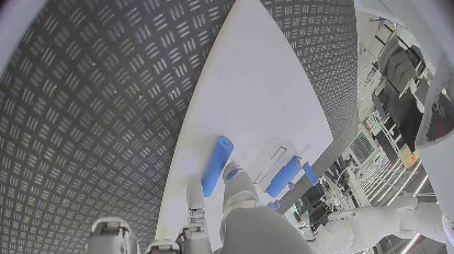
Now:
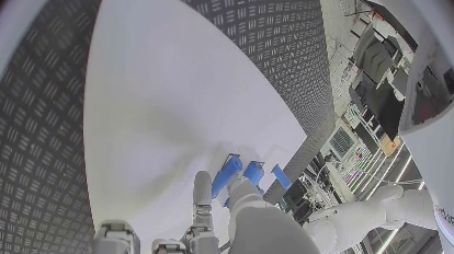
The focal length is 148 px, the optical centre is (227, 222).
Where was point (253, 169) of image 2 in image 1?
[294, 163]
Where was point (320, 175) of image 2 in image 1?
[340, 179]
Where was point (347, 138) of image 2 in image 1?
[367, 144]
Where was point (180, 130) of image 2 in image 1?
[250, 119]
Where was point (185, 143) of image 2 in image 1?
[251, 130]
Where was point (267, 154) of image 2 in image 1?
[301, 151]
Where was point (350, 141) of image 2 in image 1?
[370, 148]
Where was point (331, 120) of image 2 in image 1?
[355, 125]
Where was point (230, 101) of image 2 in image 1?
[286, 103]
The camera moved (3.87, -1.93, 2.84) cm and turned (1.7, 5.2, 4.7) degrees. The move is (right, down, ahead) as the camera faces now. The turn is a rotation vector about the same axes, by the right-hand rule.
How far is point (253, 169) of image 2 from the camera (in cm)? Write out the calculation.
In image 1: (294, 163)
Lens distortion: too large to triangulate
Estimated depth: about 17.8 cm
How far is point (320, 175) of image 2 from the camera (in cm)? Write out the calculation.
In image 1: (340, 179)
Lens distortion: too large to triangulate
Estimated depth: about 69.3 cm
